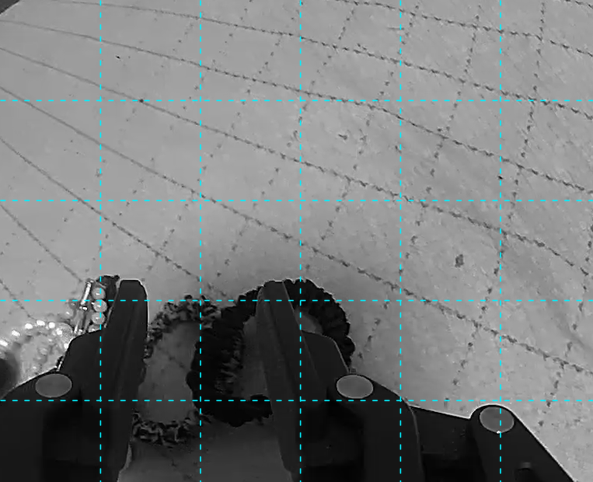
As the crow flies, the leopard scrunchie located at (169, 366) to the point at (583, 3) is 25.9 cm.
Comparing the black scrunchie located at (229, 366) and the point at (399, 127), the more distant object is the point at (399, 127).
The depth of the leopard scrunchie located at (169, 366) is 18.6 cm.
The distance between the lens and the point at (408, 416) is 7.9 cm.
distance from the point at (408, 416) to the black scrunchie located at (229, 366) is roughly 10.3 cm
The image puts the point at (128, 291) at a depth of 11.2 cm.
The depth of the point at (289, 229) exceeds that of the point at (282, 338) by 9.7 cm.
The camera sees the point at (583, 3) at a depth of 18.8 cm.
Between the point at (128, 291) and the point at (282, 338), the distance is 4.1 cm.
